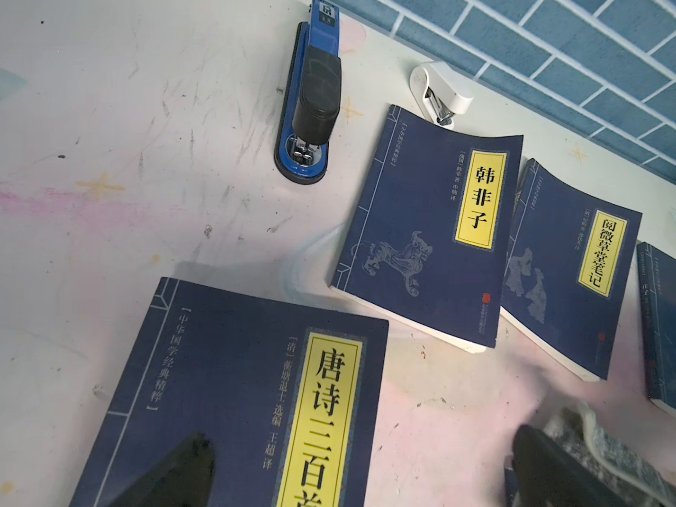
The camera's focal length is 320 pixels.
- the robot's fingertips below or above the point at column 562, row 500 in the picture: above
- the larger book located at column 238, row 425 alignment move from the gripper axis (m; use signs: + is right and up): [-0.064, -0.059]
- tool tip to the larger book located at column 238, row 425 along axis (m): 0.047
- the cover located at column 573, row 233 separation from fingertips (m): 0.328
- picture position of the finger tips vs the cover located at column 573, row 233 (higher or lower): lower
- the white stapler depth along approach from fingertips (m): 0.270
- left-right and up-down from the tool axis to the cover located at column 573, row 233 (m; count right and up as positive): [0.219, -0.043]
